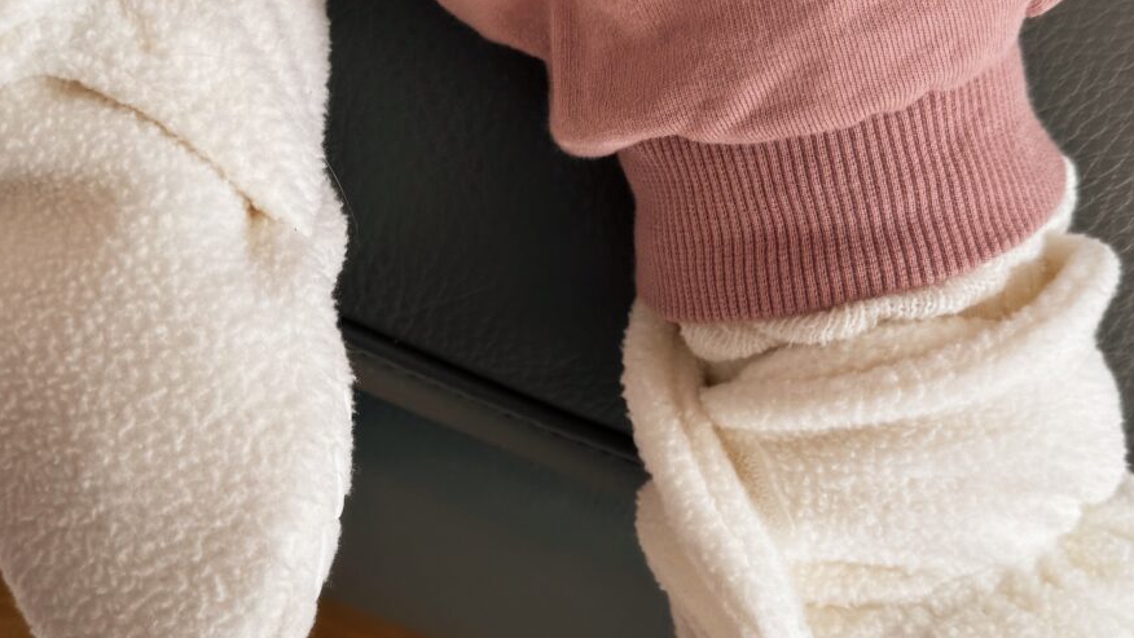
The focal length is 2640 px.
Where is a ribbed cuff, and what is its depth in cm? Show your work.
Pixel: (843, 203)
Edge pixels: (640, 253), (1058, 153)
Span in pixels = sqrt((1058 - 640)^2 + (253 - 153)^2) = 430 px
Actual span ≈ 7.0 cm
Distance from the camera = focal length * actual span / span in pixels = 2640 * 7.0 / 430 = 43.0 cm
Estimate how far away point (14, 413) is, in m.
0.424
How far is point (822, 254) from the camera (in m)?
0.430
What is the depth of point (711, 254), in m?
0.441
